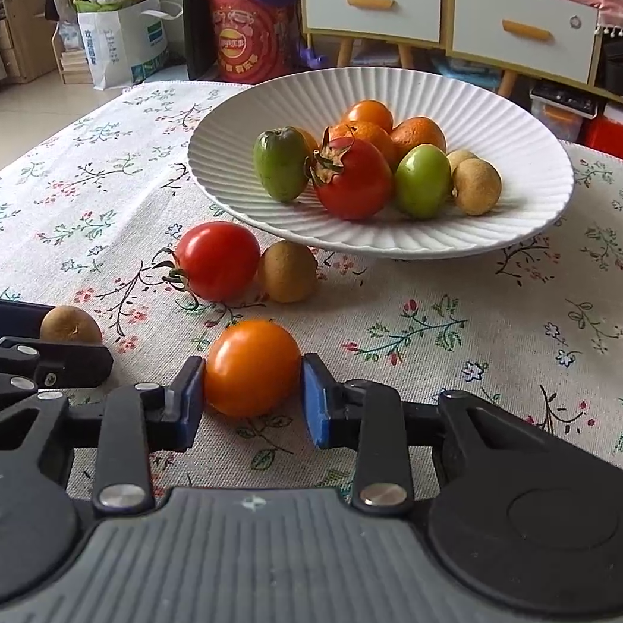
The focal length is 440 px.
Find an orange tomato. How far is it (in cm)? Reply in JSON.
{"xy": [252, 366], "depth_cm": 13.1}
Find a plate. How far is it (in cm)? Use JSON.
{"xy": [523, 139], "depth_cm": 21.9}
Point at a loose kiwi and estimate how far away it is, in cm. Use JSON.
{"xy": [288, 270], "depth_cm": 18.3}
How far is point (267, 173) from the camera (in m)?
0.201
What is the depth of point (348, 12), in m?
0.987
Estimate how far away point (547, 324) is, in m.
0.166
